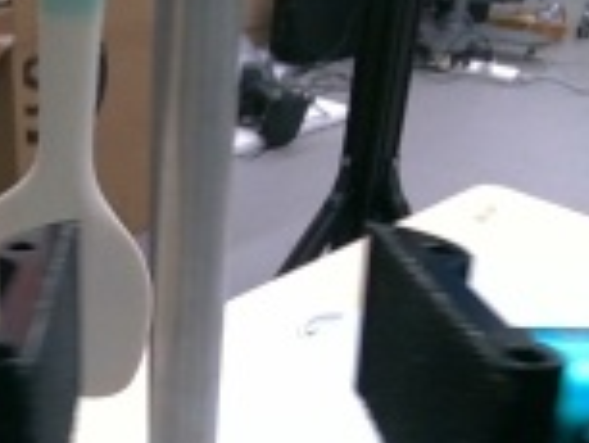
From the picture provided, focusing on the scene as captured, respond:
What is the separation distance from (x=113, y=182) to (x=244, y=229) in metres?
0.38

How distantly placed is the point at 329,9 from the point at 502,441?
10.917ft

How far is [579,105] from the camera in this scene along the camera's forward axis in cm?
321.8

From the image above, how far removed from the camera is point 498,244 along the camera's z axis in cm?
76.0

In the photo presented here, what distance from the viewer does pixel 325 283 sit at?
0.66 meters

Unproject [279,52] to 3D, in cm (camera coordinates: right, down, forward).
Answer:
(-7.6, -65.7, 332.5)

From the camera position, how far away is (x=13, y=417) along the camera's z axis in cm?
7.1

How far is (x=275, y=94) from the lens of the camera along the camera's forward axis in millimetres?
2557

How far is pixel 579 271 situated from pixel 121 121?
51.73 inches

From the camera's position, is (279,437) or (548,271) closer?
(279,437)

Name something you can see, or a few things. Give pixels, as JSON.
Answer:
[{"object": "slim spatula", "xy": [71, 82]}]

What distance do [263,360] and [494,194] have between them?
0.40m

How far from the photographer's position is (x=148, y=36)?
182.5 cm

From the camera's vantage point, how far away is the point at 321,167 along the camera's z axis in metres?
2.53

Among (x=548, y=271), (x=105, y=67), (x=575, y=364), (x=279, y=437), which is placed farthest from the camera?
(x=105, y=67)

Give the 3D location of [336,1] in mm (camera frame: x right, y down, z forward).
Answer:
(143, -837, 3312)

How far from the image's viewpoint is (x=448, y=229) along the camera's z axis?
0.79 meters
